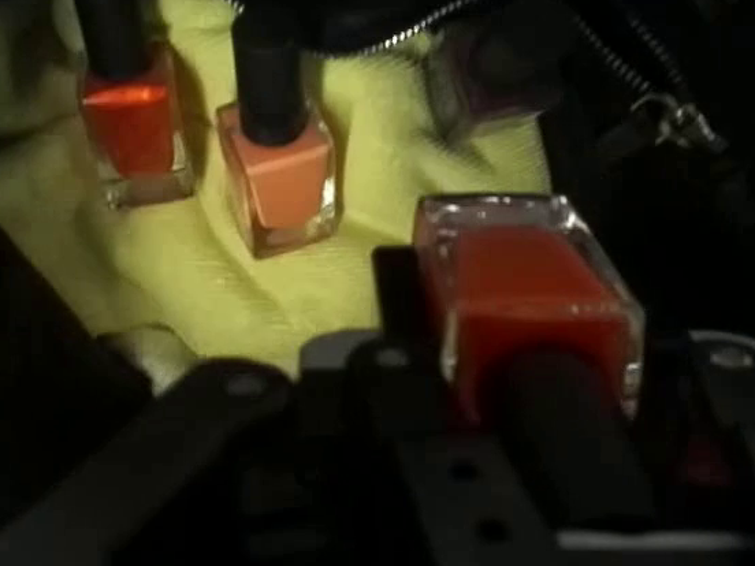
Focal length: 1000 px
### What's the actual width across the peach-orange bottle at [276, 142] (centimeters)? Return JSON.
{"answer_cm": 2.8}

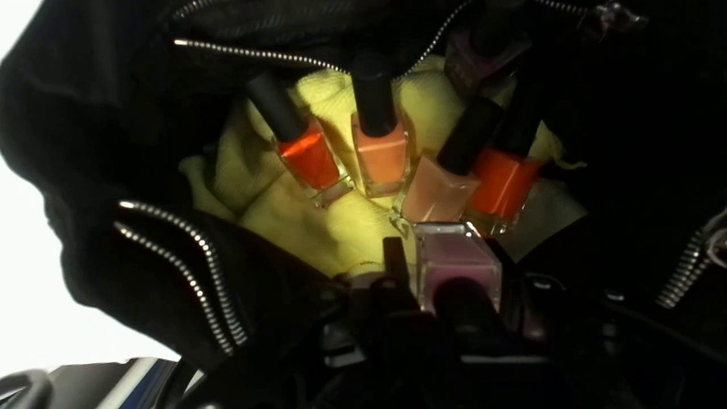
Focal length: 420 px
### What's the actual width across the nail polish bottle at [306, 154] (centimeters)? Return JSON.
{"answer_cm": 2.5}

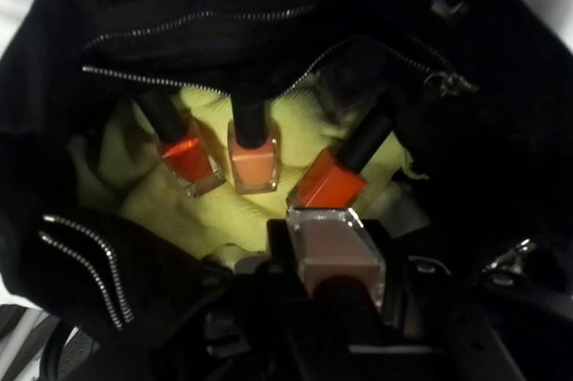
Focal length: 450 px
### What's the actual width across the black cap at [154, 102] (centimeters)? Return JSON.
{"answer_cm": 1.6}

